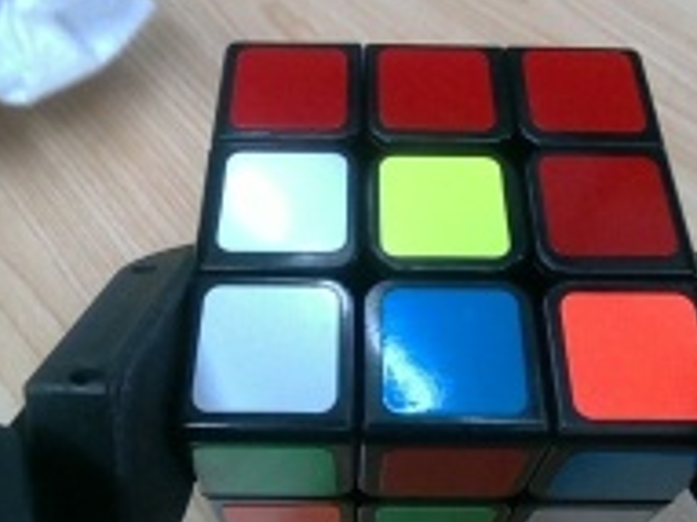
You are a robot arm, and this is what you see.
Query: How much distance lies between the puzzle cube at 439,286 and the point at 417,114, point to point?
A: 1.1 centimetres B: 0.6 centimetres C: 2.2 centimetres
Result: C
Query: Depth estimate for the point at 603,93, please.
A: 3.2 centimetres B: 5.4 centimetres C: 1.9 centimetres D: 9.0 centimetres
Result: D
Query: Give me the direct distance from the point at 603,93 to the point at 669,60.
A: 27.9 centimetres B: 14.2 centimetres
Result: B
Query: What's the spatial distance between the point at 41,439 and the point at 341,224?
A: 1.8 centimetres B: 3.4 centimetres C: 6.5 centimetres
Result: B
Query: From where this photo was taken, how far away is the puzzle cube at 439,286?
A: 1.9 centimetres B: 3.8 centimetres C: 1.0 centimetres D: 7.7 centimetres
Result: D
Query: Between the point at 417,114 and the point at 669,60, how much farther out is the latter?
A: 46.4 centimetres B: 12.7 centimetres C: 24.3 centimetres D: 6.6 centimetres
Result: B
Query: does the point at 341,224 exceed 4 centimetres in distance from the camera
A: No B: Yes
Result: B
